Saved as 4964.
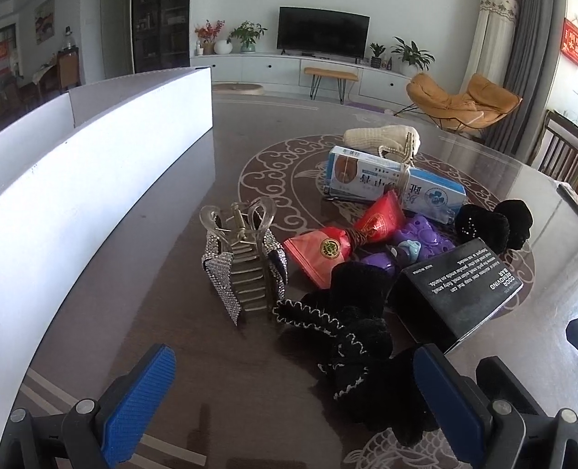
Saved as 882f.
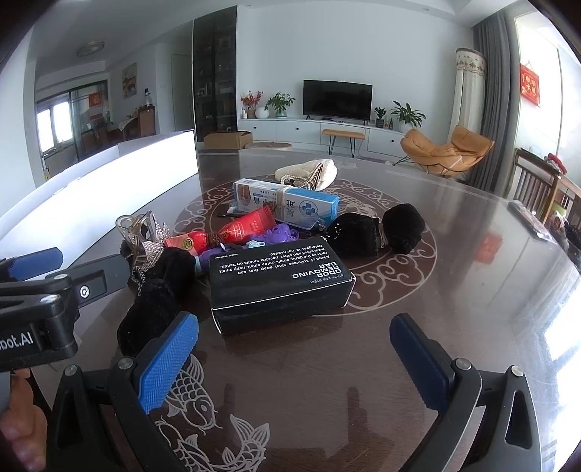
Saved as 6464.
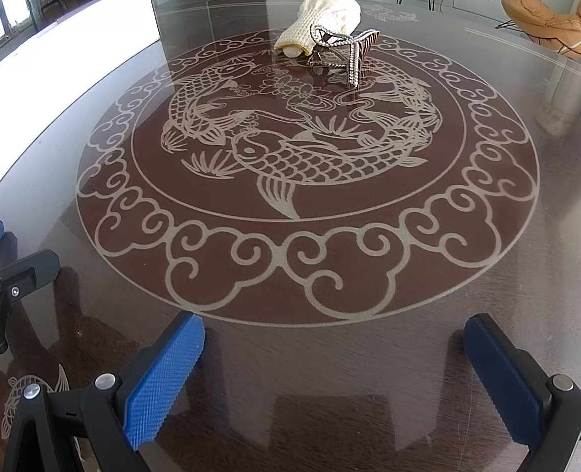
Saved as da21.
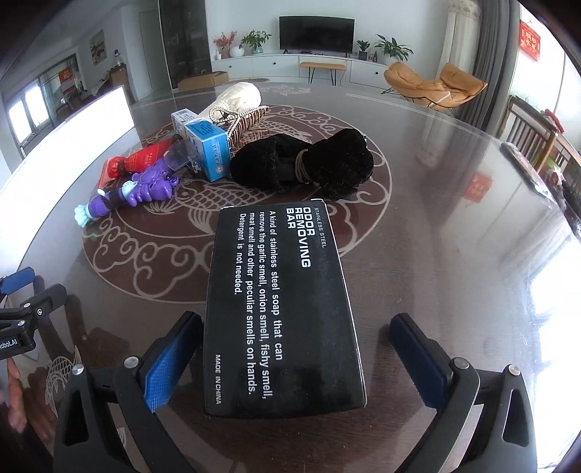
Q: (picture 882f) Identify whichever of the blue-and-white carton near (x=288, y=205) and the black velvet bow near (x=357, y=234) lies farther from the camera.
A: blue-and-white carton
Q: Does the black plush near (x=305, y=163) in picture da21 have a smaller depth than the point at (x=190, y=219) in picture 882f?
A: Yep.
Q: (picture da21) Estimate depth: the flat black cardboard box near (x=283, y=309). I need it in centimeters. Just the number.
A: 8.9
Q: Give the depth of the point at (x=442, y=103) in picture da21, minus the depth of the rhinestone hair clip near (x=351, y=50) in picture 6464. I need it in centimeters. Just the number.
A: 94.2
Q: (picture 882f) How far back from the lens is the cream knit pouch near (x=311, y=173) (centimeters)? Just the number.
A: 31.4
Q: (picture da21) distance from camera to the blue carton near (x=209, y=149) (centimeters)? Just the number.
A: 15.3
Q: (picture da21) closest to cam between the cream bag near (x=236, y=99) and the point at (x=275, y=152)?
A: point at (x=275, y=152)
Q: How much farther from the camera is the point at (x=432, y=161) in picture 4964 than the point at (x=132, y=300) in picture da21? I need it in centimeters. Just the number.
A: 28.3
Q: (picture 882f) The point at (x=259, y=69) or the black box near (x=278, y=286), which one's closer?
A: black box near (x=278, y=286)
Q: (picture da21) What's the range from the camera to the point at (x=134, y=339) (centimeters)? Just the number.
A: 10.2
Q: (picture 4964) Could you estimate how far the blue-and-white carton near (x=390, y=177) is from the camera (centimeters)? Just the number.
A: 24.5
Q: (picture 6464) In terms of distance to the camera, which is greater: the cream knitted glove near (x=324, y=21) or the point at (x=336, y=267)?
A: cream knitted glove near (x=324, y=21)
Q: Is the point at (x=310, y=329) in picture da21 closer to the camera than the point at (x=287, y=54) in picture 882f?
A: Yep.
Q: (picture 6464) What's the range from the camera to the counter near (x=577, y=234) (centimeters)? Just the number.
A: 12.1
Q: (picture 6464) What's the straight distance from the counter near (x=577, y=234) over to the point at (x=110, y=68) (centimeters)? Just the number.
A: 50.1
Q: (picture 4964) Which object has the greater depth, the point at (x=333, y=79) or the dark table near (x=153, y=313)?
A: point at (x=333, y=79)
